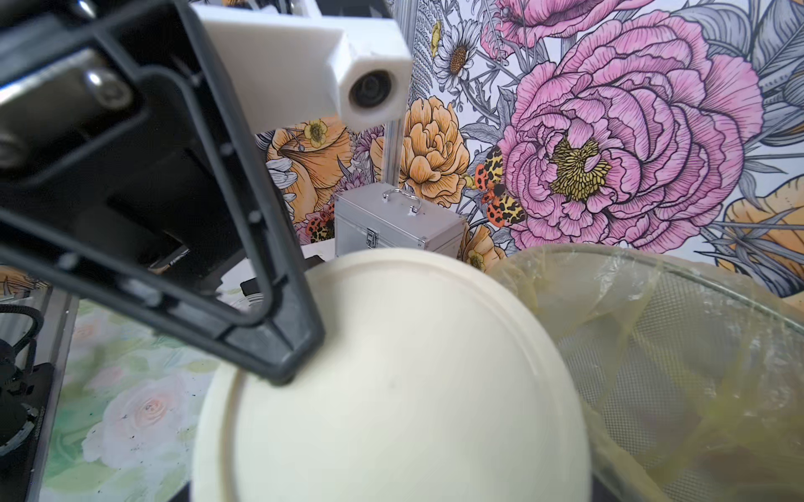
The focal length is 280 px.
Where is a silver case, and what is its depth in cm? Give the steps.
Location: (378, 220)
Endpoints: (334, 219), (462, 220)
Apparent span = √((462 - 334)² + (220 - 219)²) = 128 px
True span ≈ 28.3 cm
Depth = focal length · true span / apparent span = 280 · 28.3 / 128 = 61.9 cm
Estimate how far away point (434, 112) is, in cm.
67.3
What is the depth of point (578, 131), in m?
0.46
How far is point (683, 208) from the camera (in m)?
0.39
